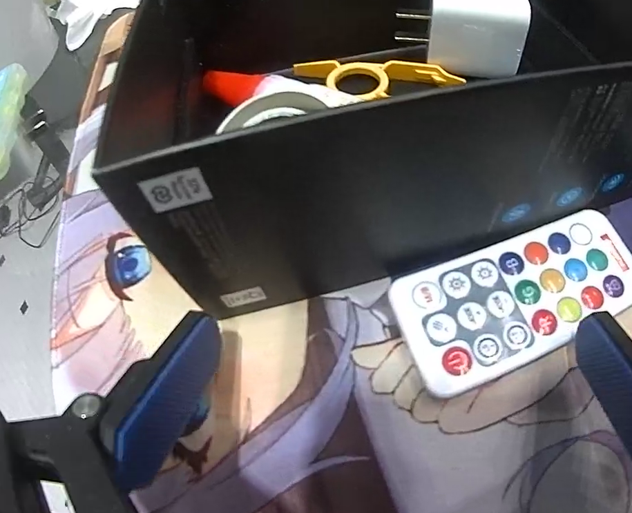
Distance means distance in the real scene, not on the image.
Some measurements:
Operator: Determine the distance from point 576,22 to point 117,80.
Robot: In the real scene, point 576,22 and point 117,80 are separated by 178 millimeters, point to point.
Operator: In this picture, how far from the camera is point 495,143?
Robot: Point 495,143 lies at roughly 89 millimeters from the camera.
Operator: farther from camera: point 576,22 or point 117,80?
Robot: Comparing point 117,80 and point 576,22, the more distant object is point 576,22.
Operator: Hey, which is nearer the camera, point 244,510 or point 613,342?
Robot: From the camera's viewpoint, the closer of point 244,510 and point 613,342 is point 613,342.
